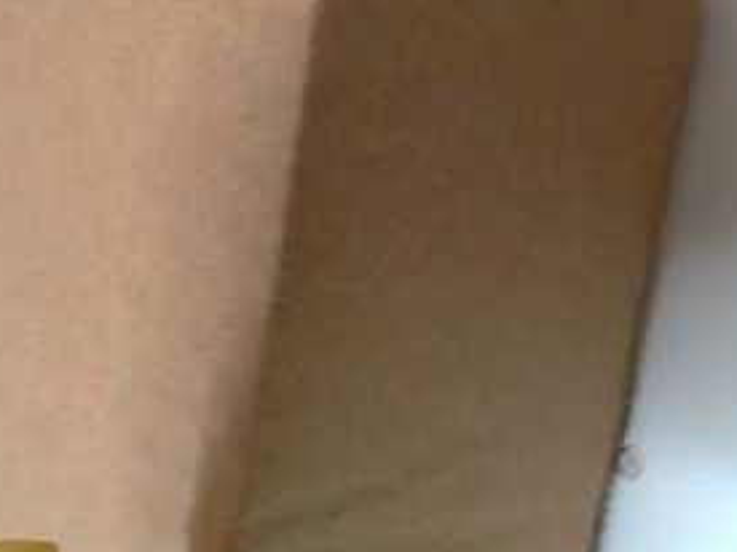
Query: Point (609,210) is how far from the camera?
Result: The estimated depth of point (609,210) from the camera is 11.6 centimeters.
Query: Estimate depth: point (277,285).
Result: From the lens, point (277,285) is about 9.5 centimeters away.
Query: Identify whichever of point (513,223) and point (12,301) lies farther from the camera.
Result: For point (513,223) versus point (12,301), the deeper object is point (12,301).
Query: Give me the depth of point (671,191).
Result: Point (671,191) is at a depth of 12.2 centimeters.
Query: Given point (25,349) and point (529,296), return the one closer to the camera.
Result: The nearer to the camera, of point (25,349) and point (529,296), is point (529,296).
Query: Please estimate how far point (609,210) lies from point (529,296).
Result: Point (529,296) lies at a distance from point (609,210) of about 1.4 centimeters.
